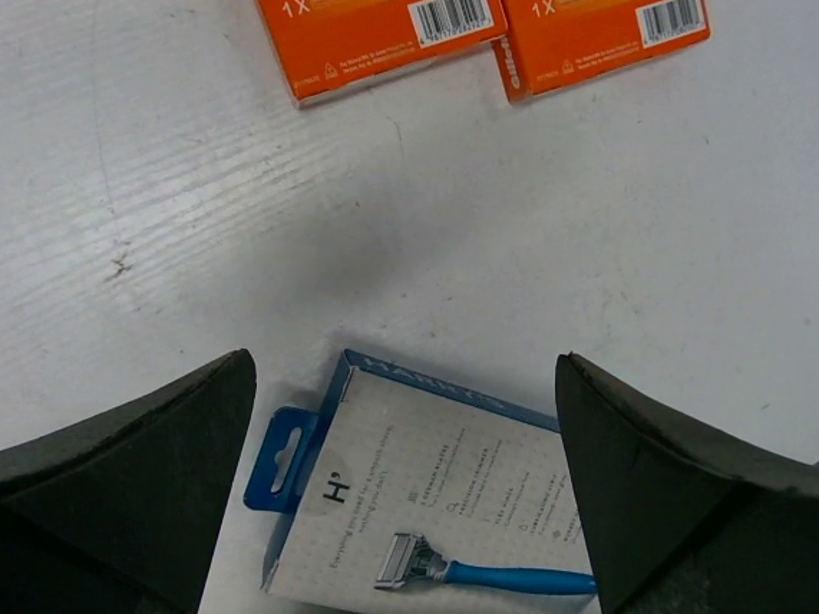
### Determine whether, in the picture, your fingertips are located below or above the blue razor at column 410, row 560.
above

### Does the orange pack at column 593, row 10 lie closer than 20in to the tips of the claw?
yes

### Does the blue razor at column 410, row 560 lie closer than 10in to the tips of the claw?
yes

